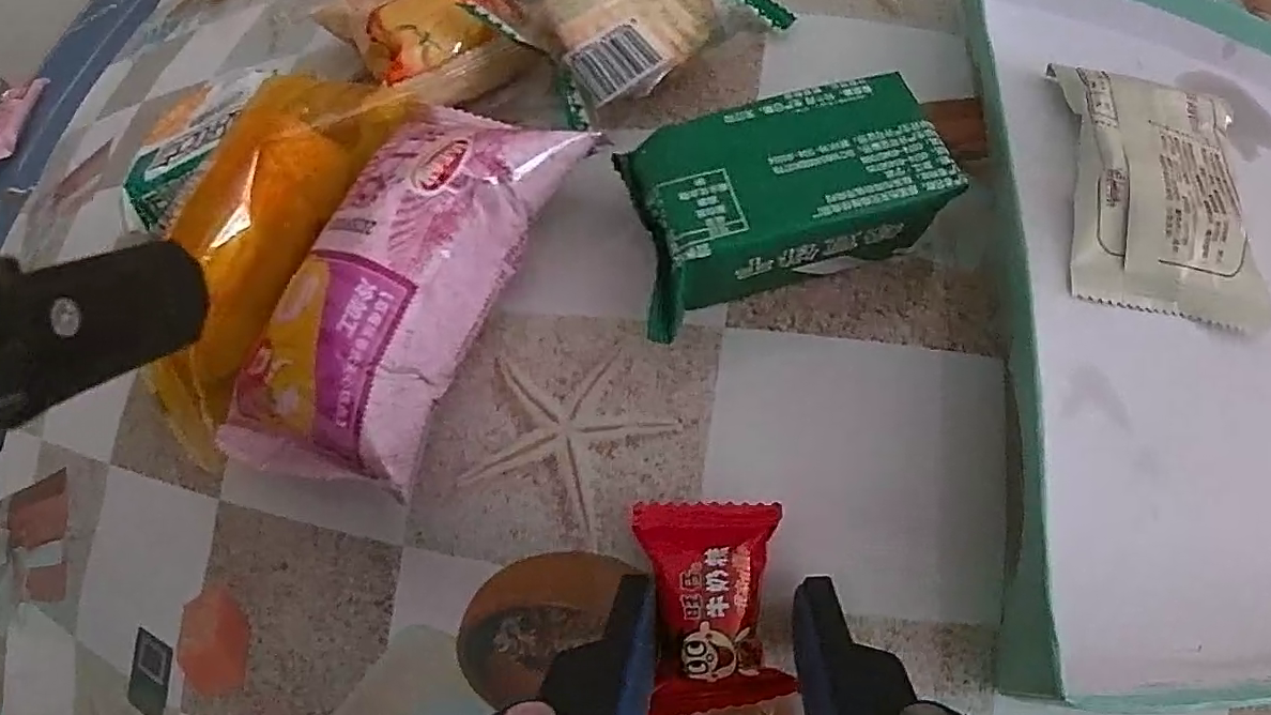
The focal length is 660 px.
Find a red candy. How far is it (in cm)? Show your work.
Position in the image: (704, 547)
Endpoints: (706, 504), (722, 707)
Span in pixels = sqrt((722 - 706)^2 + (707 - 504)^2) = 204 px
Physical span: about 3.9 cm
Depth = focal length * physical span / span in pixels = 660 * 3.9 / 204 = 12.6 cm
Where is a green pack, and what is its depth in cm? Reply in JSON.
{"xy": [781, 185], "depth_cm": 13.3}
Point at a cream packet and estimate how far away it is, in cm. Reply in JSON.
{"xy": [1162, 238], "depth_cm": 13.7}
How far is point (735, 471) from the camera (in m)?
0.14
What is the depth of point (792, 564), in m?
0.13
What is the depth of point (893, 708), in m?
0.08
